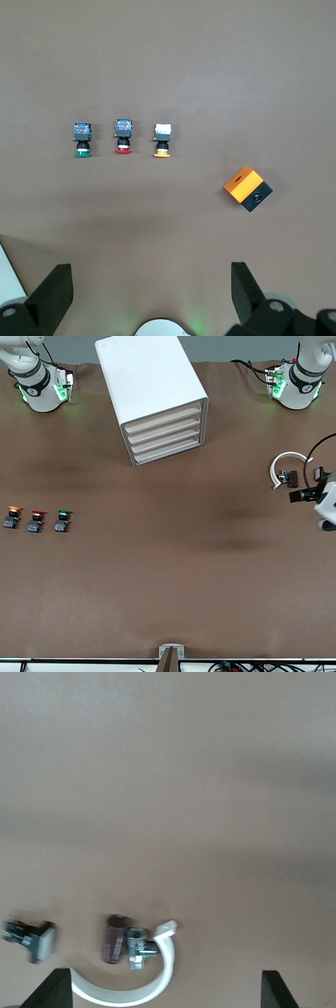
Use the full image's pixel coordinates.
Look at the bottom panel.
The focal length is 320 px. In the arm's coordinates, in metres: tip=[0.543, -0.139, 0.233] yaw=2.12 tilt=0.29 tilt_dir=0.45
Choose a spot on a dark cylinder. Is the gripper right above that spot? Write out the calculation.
Dark cylinder: at (113, 940)
Spot straight below the gripper: (182, 845)
Offset right in the picture ≈ -0.091 m
Offset up in the picture ≈ -0.119 m
Picture right, in the arm's axes = (cos(yaw), sin(yaw)) = (cos(2.12), sin(2.12)) = (-0.522, 0.853)
Picture up, in the arm's axes = (-sin(yaw), cos(yaw)) = (-0.853, -0.522)
Move = offset right × picture right + offset up × picture up = -0.091 × (-0.522, 0.853) + (-0.119) × (-0.853, -0.522) = (0.149, -0.016) m
Goal = tip + move = (0.543, -0.139) + (0.149, -0.016) = (0.692, -0.155) m
Length of the move = √(0.149² + (-0.016)²) = 0.150 m
Lined up (within 0.02 m)? 0.150 ≥ 0.02, so no
